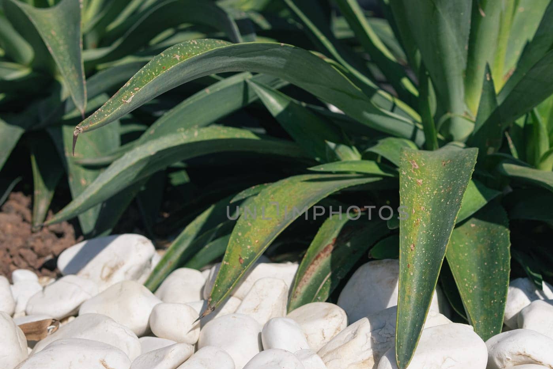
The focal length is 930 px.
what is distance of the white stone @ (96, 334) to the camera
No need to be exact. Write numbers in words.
Ninety-three centimetres
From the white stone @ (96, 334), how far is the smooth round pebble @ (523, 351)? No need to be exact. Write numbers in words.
Forty-two centimetres
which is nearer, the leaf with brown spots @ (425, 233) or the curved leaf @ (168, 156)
The leaf with brown spots
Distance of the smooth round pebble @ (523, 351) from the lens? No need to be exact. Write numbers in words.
Eighty-six centimetres
